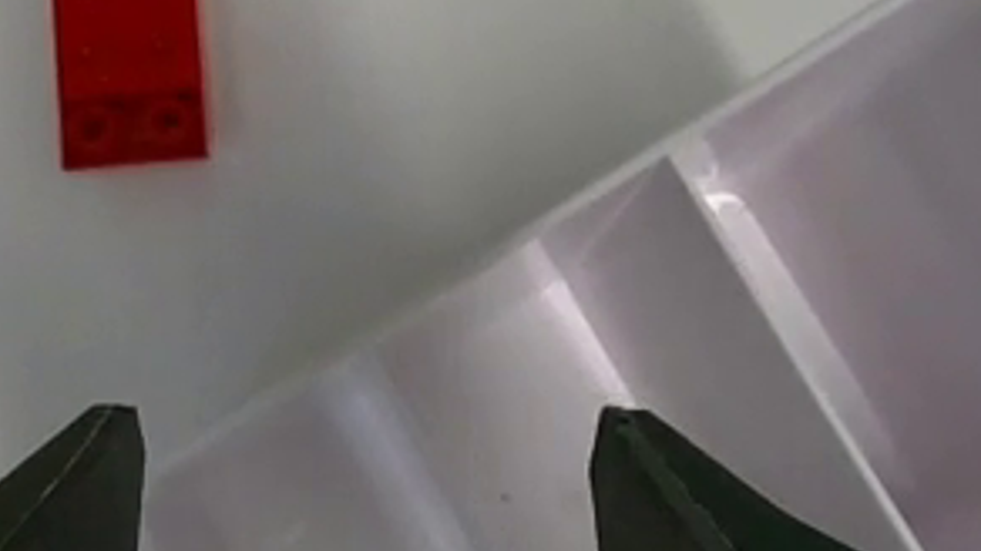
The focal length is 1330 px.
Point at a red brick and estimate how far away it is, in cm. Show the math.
Location: (125, 18)
Edges: (56, 29), (200, 20)
Span in pixels = √((200 − 56)² + (29 − 20)²) = 144 px
Physical span ≈ 3.1 cm
Depth = focal length × physical span / span in pixels = 1330 × 3.1 / 144 = 28.6 cm
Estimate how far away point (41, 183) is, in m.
0.30
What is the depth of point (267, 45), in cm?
30.5
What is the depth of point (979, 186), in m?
0.21
